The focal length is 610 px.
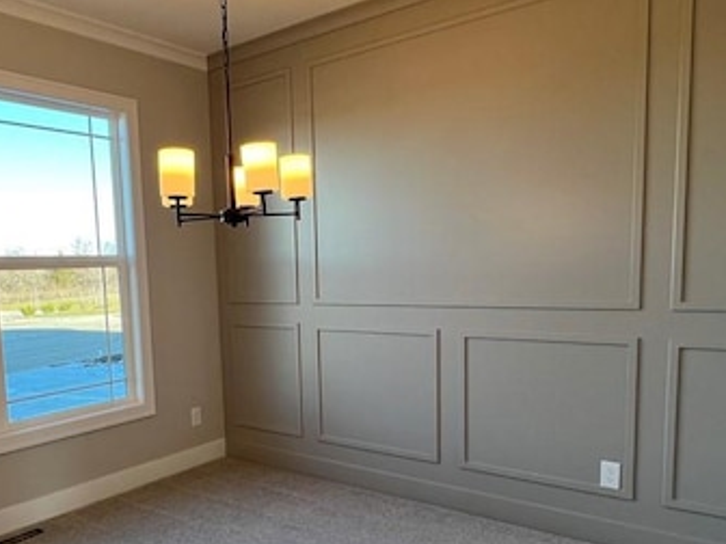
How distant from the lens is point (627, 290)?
283 centimetres

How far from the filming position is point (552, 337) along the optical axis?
3006 mm

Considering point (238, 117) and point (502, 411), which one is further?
point (238, 117)

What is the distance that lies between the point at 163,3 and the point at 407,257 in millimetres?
1868

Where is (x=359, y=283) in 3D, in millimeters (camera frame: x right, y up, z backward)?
(-37, -86, -3596)

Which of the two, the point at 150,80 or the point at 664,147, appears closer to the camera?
the point at 664,147

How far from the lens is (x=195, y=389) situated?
404cm

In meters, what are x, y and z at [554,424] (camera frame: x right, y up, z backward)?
(0.91, -0.76, -3.01)

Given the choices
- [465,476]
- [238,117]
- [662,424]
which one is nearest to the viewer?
[662,424]

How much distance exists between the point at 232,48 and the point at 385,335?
2136 mm

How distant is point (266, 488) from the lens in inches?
141

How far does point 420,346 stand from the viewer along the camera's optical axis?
134 inches

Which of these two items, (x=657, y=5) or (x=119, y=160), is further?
(x=119, y=160)

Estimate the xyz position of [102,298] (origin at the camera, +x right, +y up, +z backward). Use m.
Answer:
(-1.59, -0.17, -3.54)

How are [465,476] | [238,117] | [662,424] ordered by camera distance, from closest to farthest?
[662,424], [465,476], [238,117]

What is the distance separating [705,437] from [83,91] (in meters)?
3.53

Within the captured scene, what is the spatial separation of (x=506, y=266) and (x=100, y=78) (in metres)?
2.50

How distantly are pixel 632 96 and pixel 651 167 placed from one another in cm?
31

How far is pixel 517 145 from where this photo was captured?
3.10 m

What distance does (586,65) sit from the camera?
2.93 meters

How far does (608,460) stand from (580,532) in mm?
387

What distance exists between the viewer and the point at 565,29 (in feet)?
9.79

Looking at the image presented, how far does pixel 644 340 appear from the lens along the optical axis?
9.15 feet
